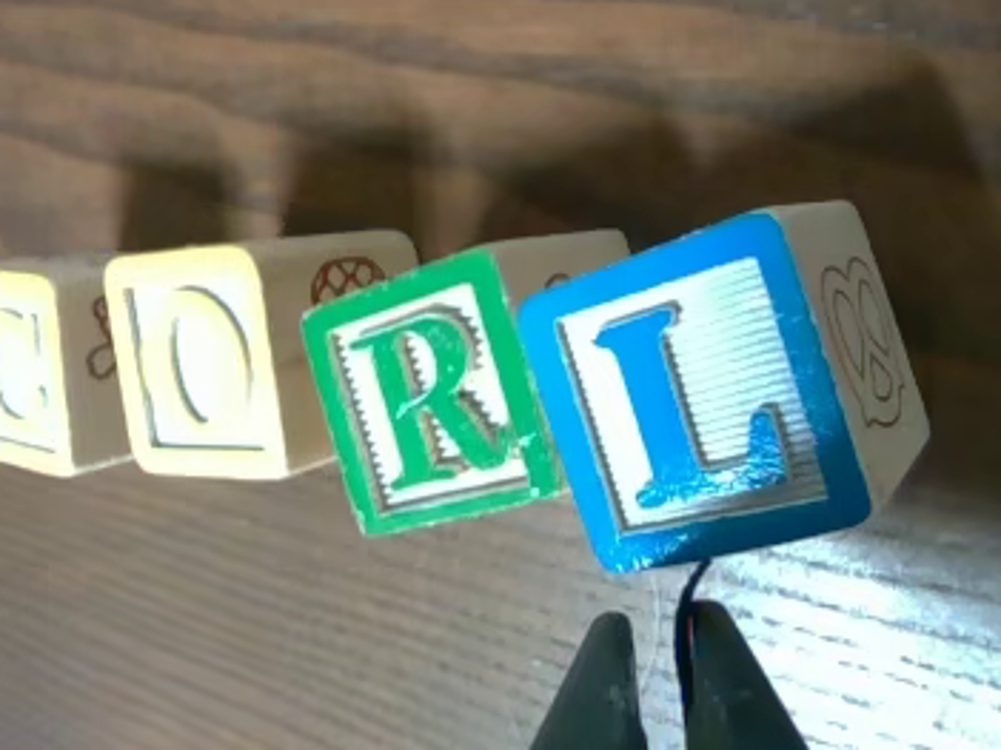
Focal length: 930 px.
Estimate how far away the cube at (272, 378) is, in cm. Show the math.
True span ≈ 2.9 cm
Endpoints: (258, 243), (284, 479)
Span in pixels = sqrt((284 - 258)^2 + (479 - 243)^2) = 237 px
Depth = focal length * true span / span in pixels = 930 * 2.9 / 237 = 11.4 cm
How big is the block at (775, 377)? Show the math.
True span ≈ 3.8 cm
Endpoints: (557, 450), (898, 337)
Span in pixels = sqrt((898 - 557)^2 + (450 - 337)^2) = 359 px
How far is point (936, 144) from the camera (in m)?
0.103
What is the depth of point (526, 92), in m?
0.125
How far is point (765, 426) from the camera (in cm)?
8.4
